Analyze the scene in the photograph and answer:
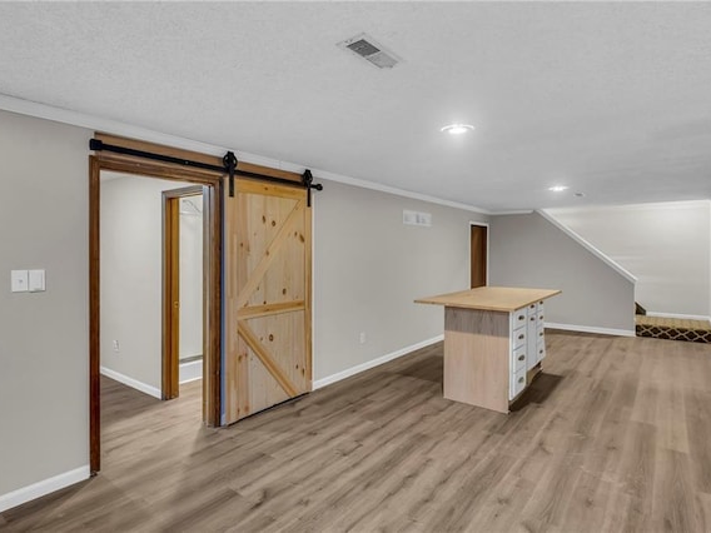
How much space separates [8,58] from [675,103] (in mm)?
3286

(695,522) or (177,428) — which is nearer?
(695,522)

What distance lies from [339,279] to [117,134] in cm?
249

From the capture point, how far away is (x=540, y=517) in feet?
7.25

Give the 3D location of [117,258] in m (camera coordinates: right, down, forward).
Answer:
(-2.55, -0.09, 4.49)

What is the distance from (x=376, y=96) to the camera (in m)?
2.22

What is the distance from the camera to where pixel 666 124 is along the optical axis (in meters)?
2.62

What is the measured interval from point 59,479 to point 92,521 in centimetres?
47

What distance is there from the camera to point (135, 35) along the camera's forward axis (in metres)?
1.60

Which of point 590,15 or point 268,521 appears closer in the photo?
point 590,15

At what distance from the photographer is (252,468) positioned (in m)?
2.74

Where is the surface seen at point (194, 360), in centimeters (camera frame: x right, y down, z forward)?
(-188, 111, 489)

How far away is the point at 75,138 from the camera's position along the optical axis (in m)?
2.55

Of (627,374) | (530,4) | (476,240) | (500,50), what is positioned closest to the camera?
(530,4)

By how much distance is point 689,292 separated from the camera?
24.8 feet

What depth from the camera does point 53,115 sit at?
2.44m

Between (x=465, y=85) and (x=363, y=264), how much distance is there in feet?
9.77

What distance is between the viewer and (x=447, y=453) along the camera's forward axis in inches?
115

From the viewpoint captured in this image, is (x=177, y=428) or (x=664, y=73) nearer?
(x=664, y=73)

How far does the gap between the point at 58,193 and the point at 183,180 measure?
84cm

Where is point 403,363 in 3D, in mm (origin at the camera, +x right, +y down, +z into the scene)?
(613, 1228, 5232)

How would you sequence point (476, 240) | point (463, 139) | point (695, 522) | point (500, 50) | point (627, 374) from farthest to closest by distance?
point (476, 240)
point (627, 374)
point (463, 139)
point (695, 522)
point (500, 50)

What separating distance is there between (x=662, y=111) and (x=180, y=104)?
9.14ft
